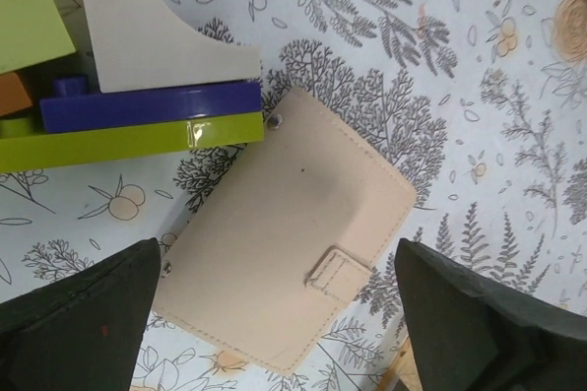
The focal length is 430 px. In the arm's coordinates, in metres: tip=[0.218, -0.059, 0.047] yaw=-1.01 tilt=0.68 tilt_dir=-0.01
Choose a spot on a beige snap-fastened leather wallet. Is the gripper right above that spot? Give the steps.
Beige snap-fastened leather wallet: pixel (276, 251)
Spot straight below the gripper: (257, 228)
Gap right in the picture ≈ 0.008 m
Gap up in the picture ≈ -0.011 m
Picture right, in the arm's axes = (cos(yaw), sin(yaw)) = (cos(-1.01), sin(-1.01)) = (0.532, -0.847)
Picture up, in the arm's axes = (-sin(yaw), cos(yaw)) = (0.847, 0.532)
Move = gap right × picture right + gap up × picture up = 0.008 × (0.532, -0.847) + (-0.011) × (0.847, 0.532) = (-0.005, -0.013) m
New position = tip + move = (0.218, -0.059) + (-0.005, -0.013) = (0.213, -0.072) m
Length of the move = √((-0.005)² + (-0.013)²) = 0.014 m
Lined up (within 0.02 m)? 0.014 < 0.02, so yes
